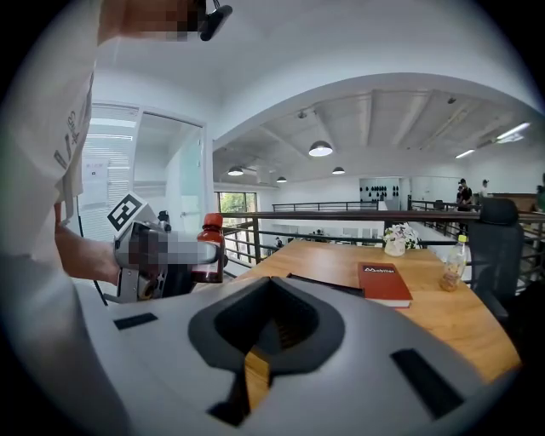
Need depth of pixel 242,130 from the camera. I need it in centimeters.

162 centimeters or so.

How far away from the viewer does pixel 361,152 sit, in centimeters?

Looks like 513 centimeters.

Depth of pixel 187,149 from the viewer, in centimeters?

Its depth is about 186 centimeters.

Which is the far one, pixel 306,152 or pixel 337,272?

Pixel 306,152 is farther.

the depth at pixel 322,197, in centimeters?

Looks like 689 centimeters.

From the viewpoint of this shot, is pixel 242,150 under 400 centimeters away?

No.

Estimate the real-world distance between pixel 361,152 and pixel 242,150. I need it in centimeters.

roughly 554 centimeters

